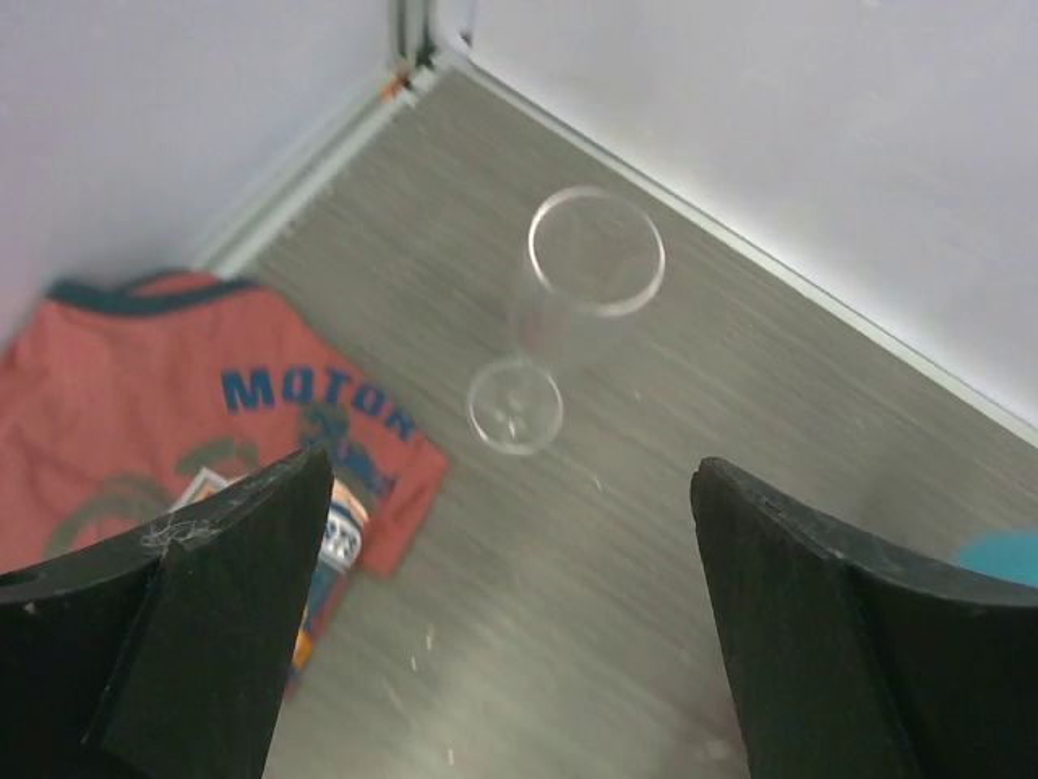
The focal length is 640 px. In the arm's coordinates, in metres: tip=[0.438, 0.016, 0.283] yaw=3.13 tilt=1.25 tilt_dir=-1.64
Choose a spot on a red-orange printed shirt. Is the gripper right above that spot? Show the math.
Red-orange printed shirt: at (211, 422)
Spot straight below the gripper: (441, 570)
Gap right in the image ≈ -0.141 m
Gap up in the image ≈ 0.076 m
Image right, in the arm's axes = (cos(yaw), sin(yaw)) = (cos(3.13), sin(3.13)) = (-1.000, 0.012)
Image up, in the arm's axes = (-sin(yaw), cos(yaw)) = (-0.012, -1.000)
Move = gap right × image right + gap up × image up = -0.141 × (-1.000, 0.012) + 0.076 × (-0.012, -1.000) = (0.140, -0.078) m
New position = tip + move = (0.438, 0.016) + (0.140, -0.078) = (0.578, -0.062) m
Length of the move = √(0.140² + (-0.078)²) = 0.160 m
Lined up (within 0.02 m)? 0.160 ≥ 0.02, so no
